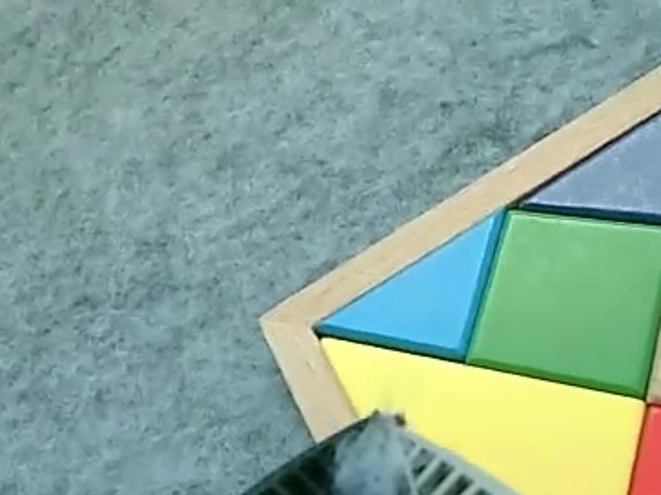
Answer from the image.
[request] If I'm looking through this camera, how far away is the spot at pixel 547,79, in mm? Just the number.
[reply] 196
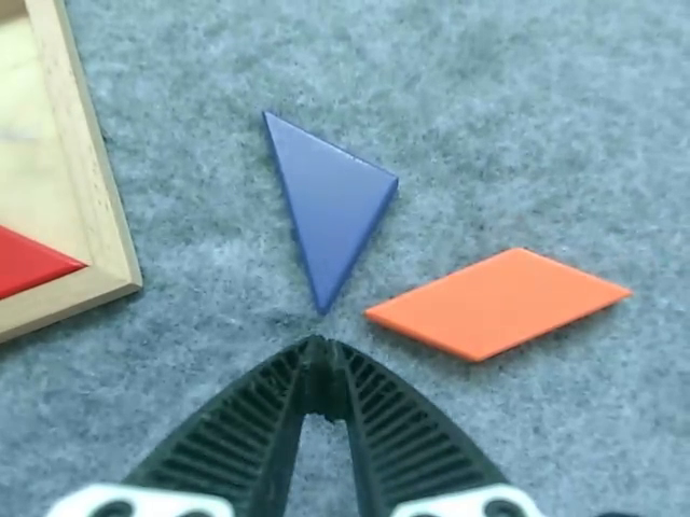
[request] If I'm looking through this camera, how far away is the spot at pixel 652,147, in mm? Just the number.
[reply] 163
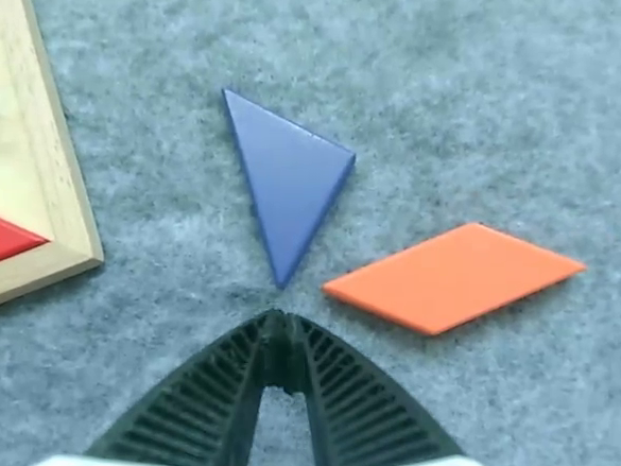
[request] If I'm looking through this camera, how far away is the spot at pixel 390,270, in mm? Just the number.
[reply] 143
